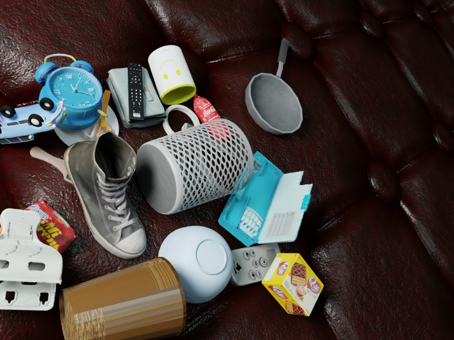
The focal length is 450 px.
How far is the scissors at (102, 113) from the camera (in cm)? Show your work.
Opposite edges: (110, 92), (87, 138)
Real size parallel to the image plane ≈ 10.1 cm
Size in the image = √((110 - 87)² + (138 - 92)²) = 51 px
Distance from the camera = focal length · real size / size in the image = 450 · 10.1 / 51 = 89.1 cm
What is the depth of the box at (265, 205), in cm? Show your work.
Opposite edges: (280, 170), (246, 246)
Real size parallel to the image plane ≈ 18.6 cm
Size in the image = √((280 - 246)² + (246 - 170)²) = 83 px
Distance from the camera = focal length · real size / size in the image = 450 · 18.6 / 83 = 100.8 cm
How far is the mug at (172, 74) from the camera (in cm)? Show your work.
Opposite edges: (160, 47), (182, 103)
Real size parallel to the image plane ≈ 13.4 cm
Size in the image = √((182 - 160)² + (103 - 47)²) = 60 px
Distance from the camera = focal length · real size / size in the image = 450 · 13.4 / 60 = 100.5 cm
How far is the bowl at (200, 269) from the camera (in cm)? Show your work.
Opposite edges: (178, 228), (218, 294)
Real size parallel to the image plane ≈ 14.6 cm
Size in the image = √((218 - 178)² + (294 - 228)²) = 77 px
Distance from the camera = focal length · real size / size in the image = 450 · 14.6 / 77 = 85.3 cm
